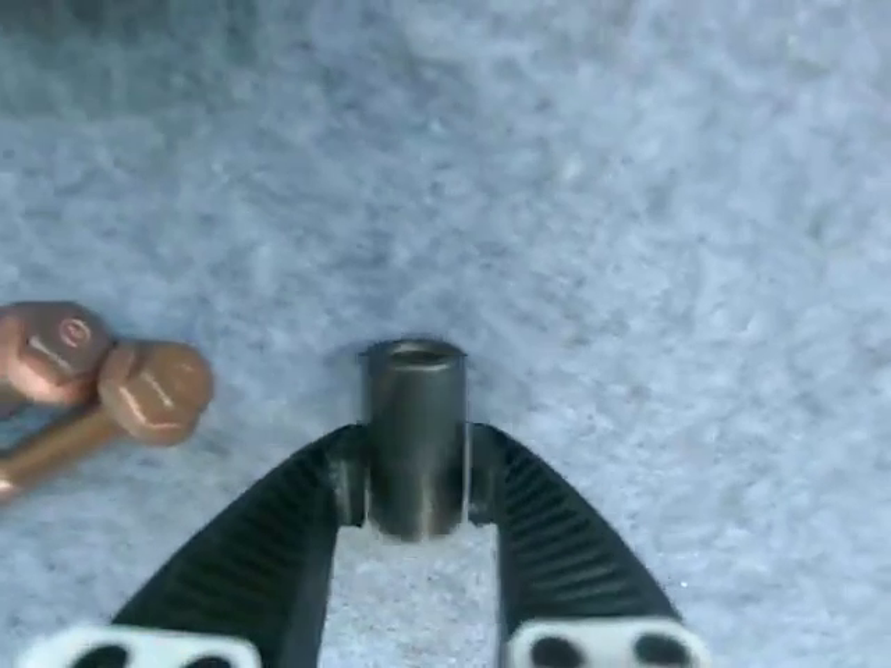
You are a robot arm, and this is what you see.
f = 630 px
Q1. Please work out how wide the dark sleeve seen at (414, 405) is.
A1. That'd be about 17mm.

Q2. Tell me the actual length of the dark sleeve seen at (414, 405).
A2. 36mm.

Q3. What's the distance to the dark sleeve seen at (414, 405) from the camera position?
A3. The dark sleeve seen at (414, 405) sits about 104mm away.

